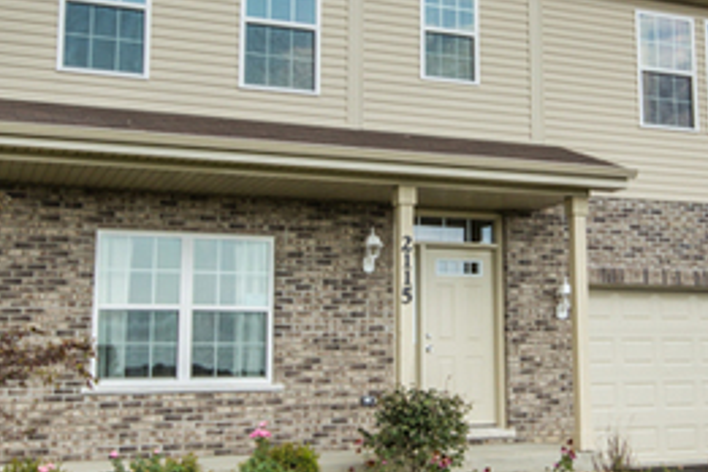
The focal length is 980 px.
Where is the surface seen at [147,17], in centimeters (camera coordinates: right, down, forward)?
(-215, -231, 1038)

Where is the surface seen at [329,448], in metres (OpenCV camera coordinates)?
(-0.23, 2.20, 10.45)

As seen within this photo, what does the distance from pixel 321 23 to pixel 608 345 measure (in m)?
5.24

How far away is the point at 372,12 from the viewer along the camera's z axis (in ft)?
36.6

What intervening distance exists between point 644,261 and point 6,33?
7.76 metres

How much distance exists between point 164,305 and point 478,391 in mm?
3700

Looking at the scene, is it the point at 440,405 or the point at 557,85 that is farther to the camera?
the point at 557,85

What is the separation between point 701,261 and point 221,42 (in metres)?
6.65

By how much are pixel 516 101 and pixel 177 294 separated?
15.2 ft

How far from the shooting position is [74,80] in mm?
10105

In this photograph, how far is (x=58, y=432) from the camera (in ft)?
31.8

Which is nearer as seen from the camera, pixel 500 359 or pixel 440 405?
pixel 440 405

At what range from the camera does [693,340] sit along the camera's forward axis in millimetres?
12421

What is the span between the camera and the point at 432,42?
37.5 feet

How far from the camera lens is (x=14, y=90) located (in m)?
9.90

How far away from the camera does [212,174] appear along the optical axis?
9325 millimetres

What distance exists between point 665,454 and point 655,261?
7.85ft

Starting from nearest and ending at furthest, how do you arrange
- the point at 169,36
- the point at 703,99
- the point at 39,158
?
the point at 39,158 → the point at 169,36 → the point at 703,99

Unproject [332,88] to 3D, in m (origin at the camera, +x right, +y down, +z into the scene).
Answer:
(-0.23, -1.66, 10.89)

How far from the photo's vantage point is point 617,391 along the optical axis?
12.0m

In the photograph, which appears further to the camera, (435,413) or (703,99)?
(703,99)

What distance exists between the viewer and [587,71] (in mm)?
12237

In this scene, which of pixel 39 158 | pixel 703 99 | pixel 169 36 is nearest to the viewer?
pixel 39 158
